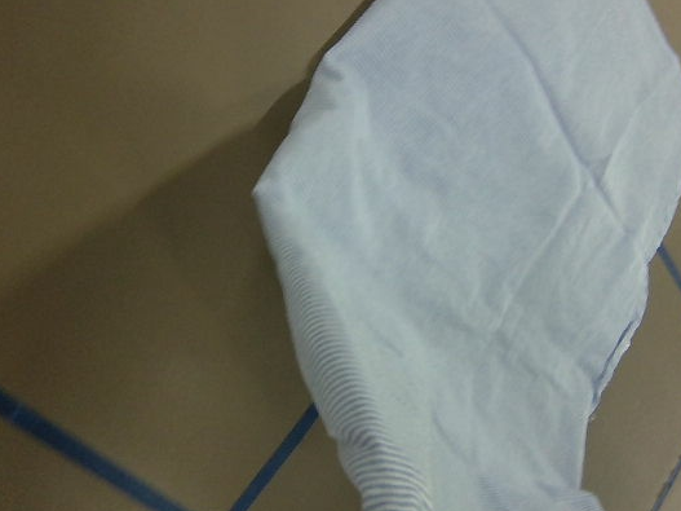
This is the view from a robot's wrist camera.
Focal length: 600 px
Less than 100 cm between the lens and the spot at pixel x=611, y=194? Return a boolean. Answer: True
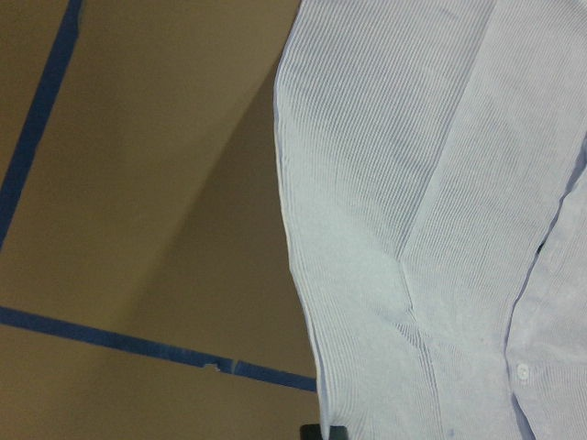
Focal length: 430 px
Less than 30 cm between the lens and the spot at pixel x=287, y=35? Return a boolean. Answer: True
